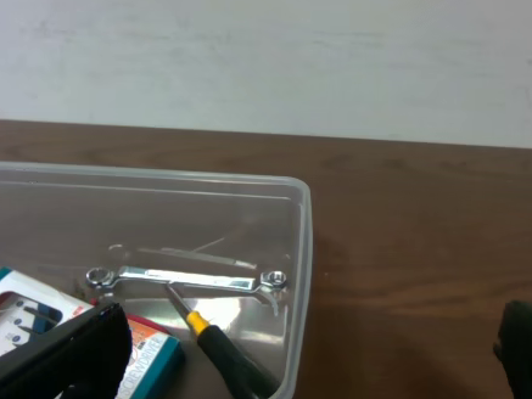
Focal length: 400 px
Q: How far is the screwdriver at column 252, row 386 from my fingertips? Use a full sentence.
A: The straight-line distance between the gripper tips and the screwdriver at column 252, row 386 is 17.3 cm.
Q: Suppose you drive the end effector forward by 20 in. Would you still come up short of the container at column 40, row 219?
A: nope
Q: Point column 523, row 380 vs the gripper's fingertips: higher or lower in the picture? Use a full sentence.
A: Point column 523, row 380 is lower in the picture.
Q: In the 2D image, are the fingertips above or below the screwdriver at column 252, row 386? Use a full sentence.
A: In the 2D image, the fingertips are above the screwdriver at column 252, row 386.
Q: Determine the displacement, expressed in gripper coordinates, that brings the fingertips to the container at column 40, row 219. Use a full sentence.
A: In the end effector's own frame, reaching the container at column 40, row 219 takes a move of 22.1 cm to the left, 8.6 cm down and 21.0 cm forward.
